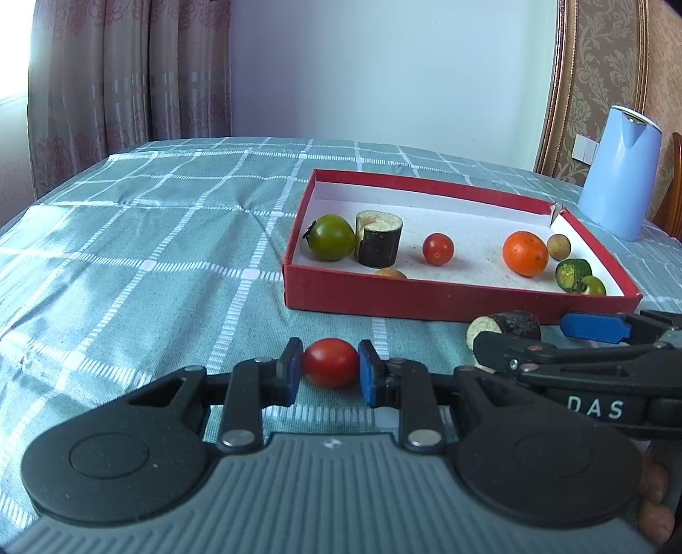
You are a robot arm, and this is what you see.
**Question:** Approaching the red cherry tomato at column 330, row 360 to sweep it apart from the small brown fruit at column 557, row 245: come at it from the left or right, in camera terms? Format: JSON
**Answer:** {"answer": "right"}

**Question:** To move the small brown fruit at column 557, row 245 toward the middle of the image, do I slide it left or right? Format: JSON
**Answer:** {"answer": "left"}

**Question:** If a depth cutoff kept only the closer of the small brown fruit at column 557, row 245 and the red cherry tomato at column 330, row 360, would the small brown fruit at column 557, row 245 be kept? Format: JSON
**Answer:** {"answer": "no"}

